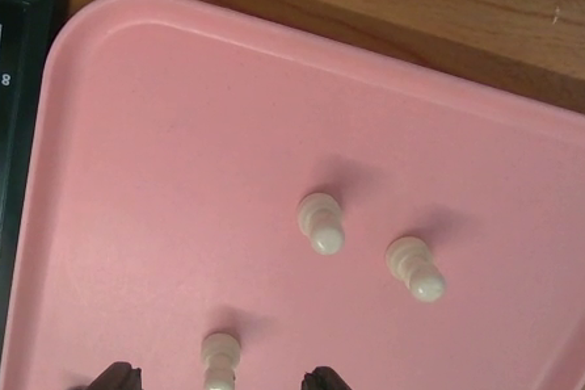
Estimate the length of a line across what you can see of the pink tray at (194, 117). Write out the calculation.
True size ≈ 22.0 cm
Opposite edges: (23, 224), (584, 380)
Apparent size = √((584 − 23)² + (380 − 224)²) = 582 px
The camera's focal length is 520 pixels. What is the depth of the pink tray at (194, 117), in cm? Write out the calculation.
Depth = focal length × true size / apparent size = 520 × 22.0 / 582 = 19.7 cm
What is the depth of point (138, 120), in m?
0.181
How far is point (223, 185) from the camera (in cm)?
18.8
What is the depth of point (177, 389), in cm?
21.9
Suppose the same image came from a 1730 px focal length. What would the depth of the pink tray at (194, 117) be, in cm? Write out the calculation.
Depth = focal length × true size / apparent size = 1730 × 22.0 / 582 = 65.4 cm
